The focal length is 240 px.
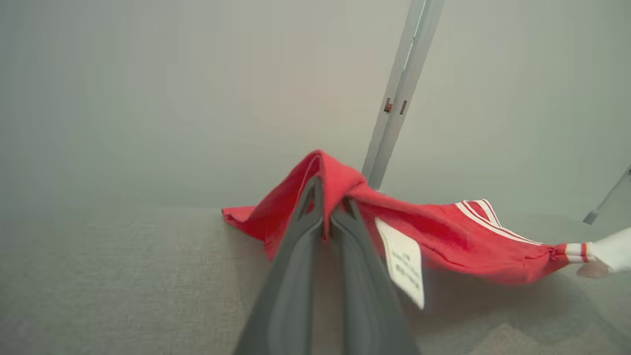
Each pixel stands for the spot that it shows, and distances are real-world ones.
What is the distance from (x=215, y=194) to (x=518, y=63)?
837 mm

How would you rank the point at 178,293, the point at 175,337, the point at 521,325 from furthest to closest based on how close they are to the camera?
the point at 521,325, the point at 178,293, the point at 175,337

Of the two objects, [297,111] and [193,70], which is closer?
[193,70]

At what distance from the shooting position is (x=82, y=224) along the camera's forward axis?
24.6cm

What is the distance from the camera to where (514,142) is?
0.700m

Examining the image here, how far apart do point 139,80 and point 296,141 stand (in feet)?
1.122

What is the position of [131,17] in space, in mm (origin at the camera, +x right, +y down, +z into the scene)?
(-328, -275, 413)

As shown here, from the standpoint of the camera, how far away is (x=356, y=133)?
60.7 cm

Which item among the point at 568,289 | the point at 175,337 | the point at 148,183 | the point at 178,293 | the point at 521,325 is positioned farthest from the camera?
the point at 148,183

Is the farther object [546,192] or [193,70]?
[546,192]

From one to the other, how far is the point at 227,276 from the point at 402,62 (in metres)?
0.549

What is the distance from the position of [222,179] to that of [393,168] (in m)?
0.460

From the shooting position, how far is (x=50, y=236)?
224mm

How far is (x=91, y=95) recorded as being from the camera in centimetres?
45.8

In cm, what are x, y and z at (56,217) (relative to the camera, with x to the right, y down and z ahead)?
(-28.1, 5.2, 24.8)

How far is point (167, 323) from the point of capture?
0.177 metres

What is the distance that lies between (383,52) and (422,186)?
409mm

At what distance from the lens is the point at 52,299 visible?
174 mm

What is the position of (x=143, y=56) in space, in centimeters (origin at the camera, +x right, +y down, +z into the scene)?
(-32.6, -21.6, 44.6)

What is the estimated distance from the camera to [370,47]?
516mm

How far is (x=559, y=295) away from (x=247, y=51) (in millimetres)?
619

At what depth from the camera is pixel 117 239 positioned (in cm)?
23.7
